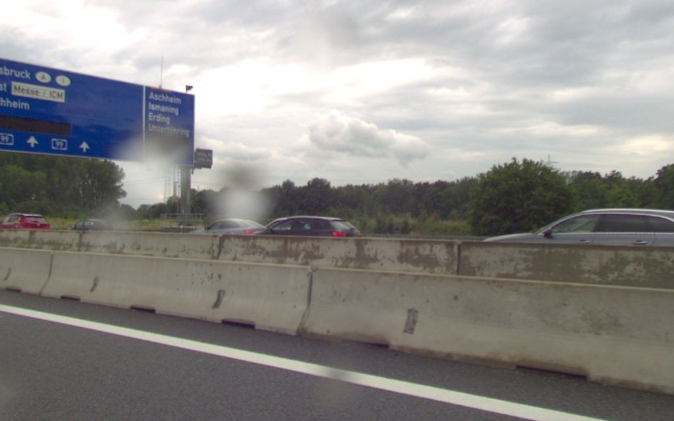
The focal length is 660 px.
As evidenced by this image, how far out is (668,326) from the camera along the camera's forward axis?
553cm

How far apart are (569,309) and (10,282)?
10.2 m

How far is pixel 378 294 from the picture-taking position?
23.6 feet

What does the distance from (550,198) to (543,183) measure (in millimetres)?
2519

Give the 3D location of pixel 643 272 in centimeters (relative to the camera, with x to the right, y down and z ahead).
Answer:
(434, 85, 969)

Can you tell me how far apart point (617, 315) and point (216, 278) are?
4.99 meters

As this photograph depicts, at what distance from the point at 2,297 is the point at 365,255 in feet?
21.7

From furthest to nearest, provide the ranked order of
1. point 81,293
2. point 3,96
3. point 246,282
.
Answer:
point 3,96 > point 81,293 > point 246,282

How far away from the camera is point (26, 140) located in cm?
4092

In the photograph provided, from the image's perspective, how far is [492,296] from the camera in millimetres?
6451

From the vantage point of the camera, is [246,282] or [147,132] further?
[147,132]

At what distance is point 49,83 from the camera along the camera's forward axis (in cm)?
4208

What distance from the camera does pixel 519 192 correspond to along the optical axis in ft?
185

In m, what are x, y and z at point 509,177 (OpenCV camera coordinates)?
(14.66, -2.73, 57.39)

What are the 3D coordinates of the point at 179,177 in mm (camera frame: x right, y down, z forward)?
(-13165, -2641, 54217)

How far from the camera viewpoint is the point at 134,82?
47.3m

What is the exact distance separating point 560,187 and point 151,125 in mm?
33681

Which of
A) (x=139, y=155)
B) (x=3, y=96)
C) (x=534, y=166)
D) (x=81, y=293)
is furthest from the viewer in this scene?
(x=534, y=166)

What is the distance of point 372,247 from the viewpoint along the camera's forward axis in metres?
12.5

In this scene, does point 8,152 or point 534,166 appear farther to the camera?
point 534,166

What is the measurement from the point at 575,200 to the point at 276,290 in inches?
2045

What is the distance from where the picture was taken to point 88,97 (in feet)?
146

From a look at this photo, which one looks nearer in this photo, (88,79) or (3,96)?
(3,96)
